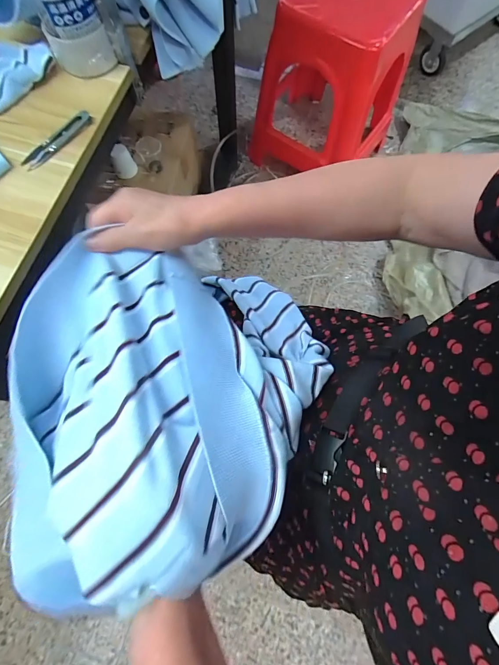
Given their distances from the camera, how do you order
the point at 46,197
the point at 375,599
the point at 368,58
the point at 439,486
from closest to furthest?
the point at 439,486 < the point at 375,599 < the point at 46,197 < the point at 368,58

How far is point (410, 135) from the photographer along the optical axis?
129.6 cm

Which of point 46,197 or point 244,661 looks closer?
point 46,197

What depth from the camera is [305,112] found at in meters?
1.381

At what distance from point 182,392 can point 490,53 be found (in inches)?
82.79

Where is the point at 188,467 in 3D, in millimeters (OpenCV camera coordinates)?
(-41, 88, 225)

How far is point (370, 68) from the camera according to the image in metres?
0.831

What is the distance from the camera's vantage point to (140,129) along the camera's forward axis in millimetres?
940

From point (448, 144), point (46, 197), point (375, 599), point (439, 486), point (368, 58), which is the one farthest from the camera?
point (448, 144)

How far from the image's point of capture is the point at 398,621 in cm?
18.9

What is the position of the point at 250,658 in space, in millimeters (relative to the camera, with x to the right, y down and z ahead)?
(-1, 822, 891)

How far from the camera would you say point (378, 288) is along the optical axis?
114.2cm

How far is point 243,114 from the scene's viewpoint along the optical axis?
4.365 ft

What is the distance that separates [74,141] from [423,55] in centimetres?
160.1

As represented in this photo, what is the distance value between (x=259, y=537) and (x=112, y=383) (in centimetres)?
16.0

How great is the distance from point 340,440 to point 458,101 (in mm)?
1701

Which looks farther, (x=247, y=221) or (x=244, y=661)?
(x=244, y=661)

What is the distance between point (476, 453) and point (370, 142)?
51.92 inches

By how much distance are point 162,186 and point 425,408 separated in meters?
0.976

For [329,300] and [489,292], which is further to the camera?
[329,300]

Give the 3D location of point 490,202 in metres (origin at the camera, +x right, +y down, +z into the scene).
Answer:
(0.157, -0.085, 0.213)

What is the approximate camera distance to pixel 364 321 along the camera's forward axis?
44.1 cm

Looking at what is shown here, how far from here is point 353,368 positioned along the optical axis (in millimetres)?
347
